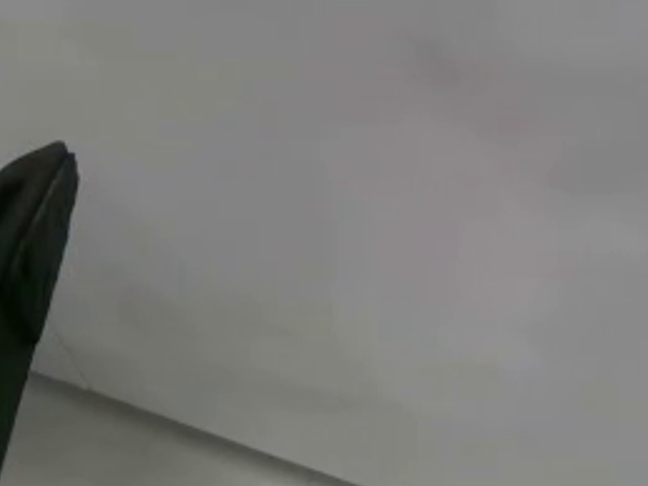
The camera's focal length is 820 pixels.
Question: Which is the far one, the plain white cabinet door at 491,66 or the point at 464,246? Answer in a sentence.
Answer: As for the plain white cabinet door at 491,66 and the point at 464,246, the farther away is the point at 464,246.

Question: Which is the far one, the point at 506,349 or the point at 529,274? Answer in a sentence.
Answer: As for the point at 506,349 and the point at 529,274, the farther away is the point at 506,349.

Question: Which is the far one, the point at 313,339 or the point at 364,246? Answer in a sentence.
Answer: As for the point at 313,339 and the point at 364,246, the farther away is the point at 313,339.

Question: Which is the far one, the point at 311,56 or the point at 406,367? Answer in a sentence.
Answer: As for the point at 311,56 and the point at 406,367, the farther away is the point at 406,367.

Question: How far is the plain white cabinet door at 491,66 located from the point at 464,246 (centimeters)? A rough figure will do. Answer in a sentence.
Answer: distance from the plain white cabinet door at 491,66 to the point at 464,246 is roughly 10 centimeters

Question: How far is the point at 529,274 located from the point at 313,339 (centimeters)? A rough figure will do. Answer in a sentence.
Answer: The estimated distance from the point at 313,339 to the point at 529,274 is 15 centimeters.

